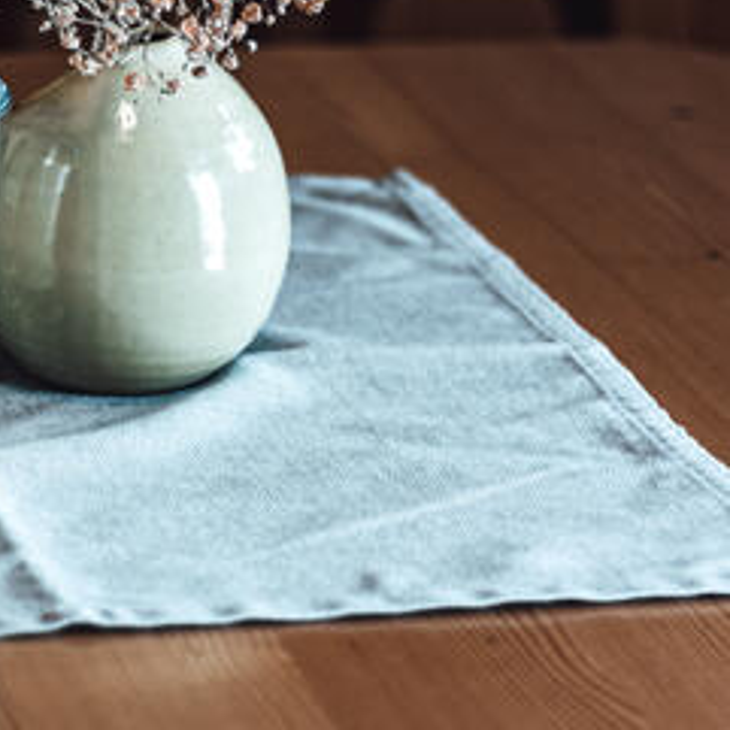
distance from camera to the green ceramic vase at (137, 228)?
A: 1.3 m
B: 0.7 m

A

